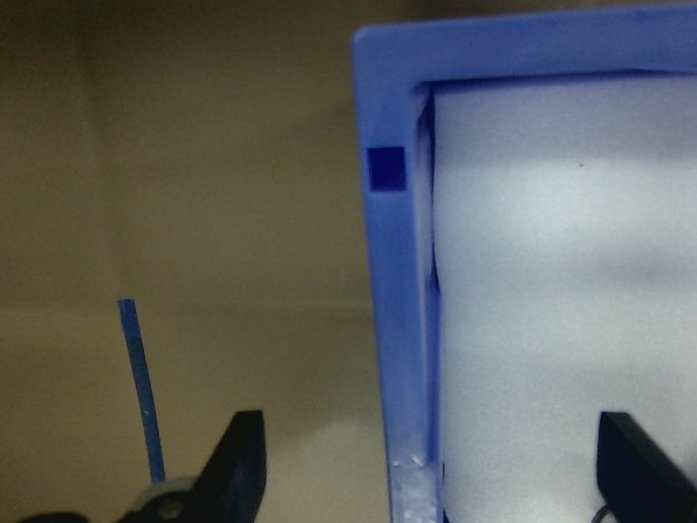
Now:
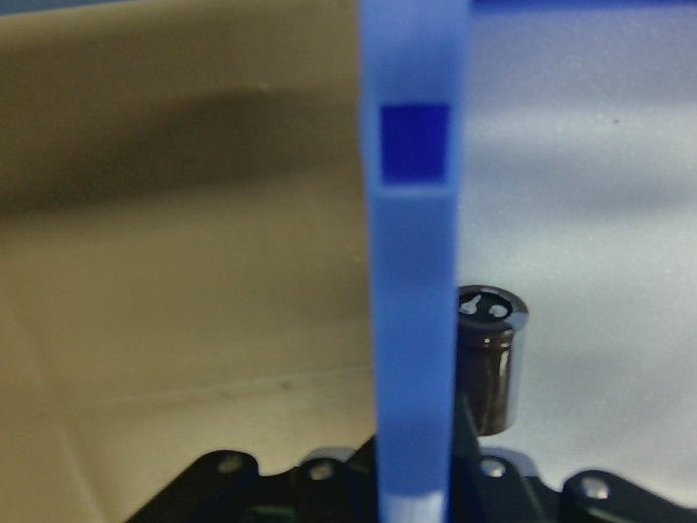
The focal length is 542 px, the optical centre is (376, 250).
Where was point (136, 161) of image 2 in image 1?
out of view
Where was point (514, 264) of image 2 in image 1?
out of view
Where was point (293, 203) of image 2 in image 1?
out of view
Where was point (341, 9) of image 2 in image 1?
out of view
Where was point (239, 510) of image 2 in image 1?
on the gripper
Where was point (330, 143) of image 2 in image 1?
out of view
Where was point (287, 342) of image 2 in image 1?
out of view
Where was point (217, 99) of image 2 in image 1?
out of view
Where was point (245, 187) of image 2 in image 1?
out of view
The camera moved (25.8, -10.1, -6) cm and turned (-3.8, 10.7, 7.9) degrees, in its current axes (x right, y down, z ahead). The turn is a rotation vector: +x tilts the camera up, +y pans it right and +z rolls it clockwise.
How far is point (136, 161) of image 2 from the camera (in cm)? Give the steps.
In image 1: out of view, so can't triangulate
Estimated depth ≈ 29.3 cm
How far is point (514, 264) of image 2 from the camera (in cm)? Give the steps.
In image 1: out of view, so can't triangulate
Estimated depth ≈ 32.4 cm
